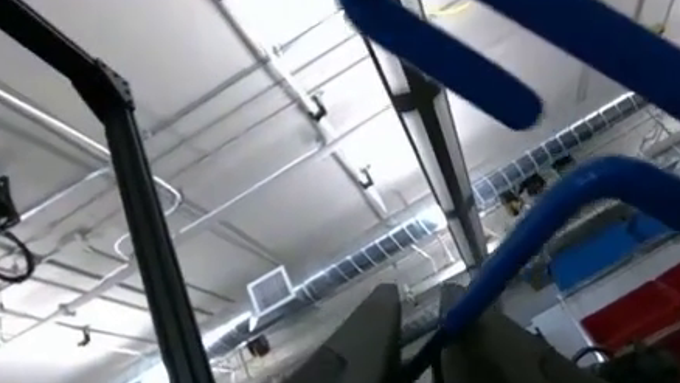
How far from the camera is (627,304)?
9.662 ft

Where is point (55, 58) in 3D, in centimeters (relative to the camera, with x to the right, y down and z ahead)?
(-33.7, -15.7, 62.0)

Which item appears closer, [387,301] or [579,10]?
[579,10]

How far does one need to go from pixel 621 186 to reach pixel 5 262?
311.3 centimetres

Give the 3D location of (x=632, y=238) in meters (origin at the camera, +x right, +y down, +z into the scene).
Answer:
(2.004, 0.318, 3.281)

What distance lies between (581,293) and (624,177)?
11.937 feet

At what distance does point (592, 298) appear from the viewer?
10.573ft

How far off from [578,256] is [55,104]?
10.472 feet

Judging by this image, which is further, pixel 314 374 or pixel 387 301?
pixel 387 301

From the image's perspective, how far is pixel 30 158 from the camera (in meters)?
2.264

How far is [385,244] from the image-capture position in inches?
152.84

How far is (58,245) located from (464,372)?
9.935 ft

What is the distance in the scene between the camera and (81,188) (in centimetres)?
249.8

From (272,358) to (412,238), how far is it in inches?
62.22

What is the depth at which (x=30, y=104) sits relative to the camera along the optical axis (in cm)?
206.4

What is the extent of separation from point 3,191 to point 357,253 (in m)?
2.353

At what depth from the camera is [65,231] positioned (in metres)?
2.675

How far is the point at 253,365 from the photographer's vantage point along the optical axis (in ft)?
13.759

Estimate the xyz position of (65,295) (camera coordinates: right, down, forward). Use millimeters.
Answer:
(-1621, 621, 3033)

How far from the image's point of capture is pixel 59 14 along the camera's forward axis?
181.7 centimetres
